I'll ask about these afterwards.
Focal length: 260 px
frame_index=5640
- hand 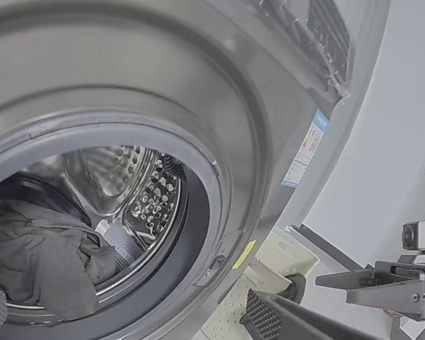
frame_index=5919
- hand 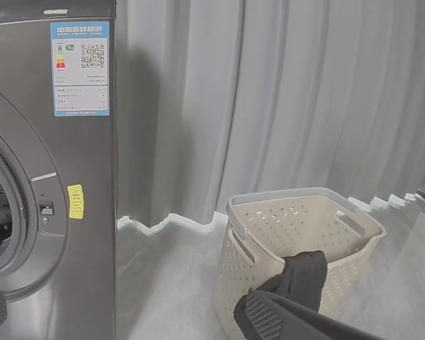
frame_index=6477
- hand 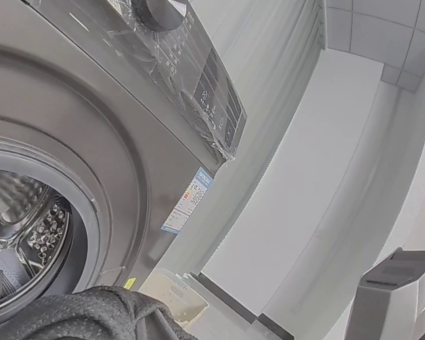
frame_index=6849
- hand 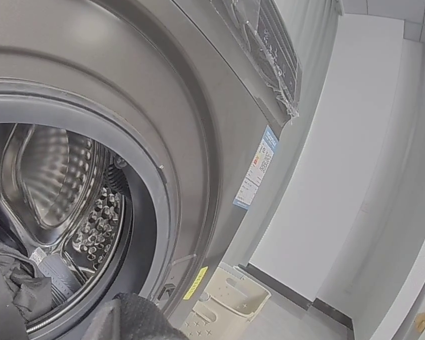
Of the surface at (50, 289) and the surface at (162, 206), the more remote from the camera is the surface at (50, 289).
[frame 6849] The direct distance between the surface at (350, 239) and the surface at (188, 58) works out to 257.8 centimeters.
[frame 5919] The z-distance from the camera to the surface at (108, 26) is 24.6 centimeters.
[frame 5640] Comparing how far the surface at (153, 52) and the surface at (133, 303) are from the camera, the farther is the surface at (133, 303).
